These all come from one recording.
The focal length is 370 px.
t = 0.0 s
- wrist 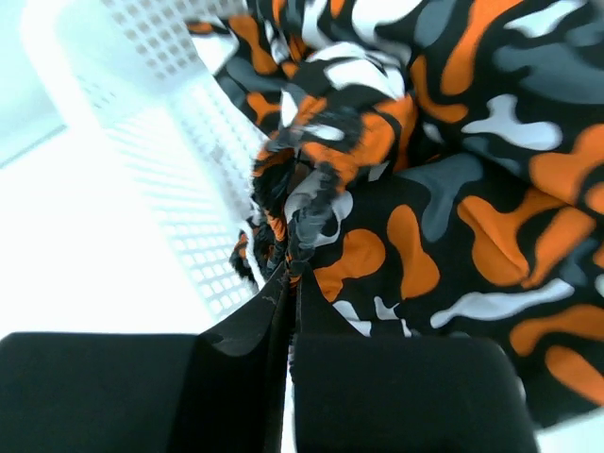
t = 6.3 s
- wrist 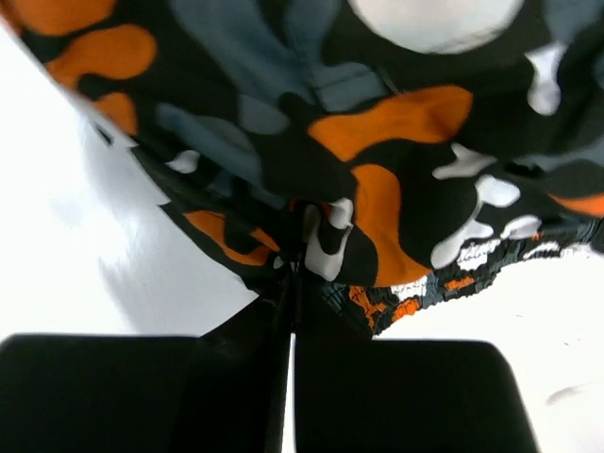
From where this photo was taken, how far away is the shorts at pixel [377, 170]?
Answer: 4.7 inches
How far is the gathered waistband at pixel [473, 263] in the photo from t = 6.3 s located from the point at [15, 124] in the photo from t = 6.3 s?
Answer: 6.7 inches
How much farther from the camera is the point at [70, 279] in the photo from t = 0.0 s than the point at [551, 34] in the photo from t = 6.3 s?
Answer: 7.4 inches
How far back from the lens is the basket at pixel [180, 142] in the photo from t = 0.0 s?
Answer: 12.0 inches
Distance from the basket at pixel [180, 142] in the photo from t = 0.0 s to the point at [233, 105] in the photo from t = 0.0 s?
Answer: 2.2 inches
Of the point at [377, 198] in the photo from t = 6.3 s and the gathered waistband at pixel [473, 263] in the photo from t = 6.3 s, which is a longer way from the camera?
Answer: the gathered waistband at pixel [473, 263] in the photo from t = 6.3 s
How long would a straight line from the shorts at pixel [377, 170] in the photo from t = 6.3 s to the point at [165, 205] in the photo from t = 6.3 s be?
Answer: 2.7 inches
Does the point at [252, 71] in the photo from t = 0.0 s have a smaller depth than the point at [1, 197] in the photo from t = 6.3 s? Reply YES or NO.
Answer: NO
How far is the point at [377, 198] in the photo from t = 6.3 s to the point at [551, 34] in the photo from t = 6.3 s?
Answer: 2.9 inches
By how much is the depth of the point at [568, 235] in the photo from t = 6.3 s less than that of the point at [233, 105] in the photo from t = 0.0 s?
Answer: 5.7 inches
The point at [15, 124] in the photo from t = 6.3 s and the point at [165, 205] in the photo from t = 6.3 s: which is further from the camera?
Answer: the point at [165, 205] in the photo from t = 6.3 s
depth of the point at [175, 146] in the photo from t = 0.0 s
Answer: 11.7 inches
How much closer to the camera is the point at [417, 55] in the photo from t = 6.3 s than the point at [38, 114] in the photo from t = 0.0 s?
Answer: 7.8 inches
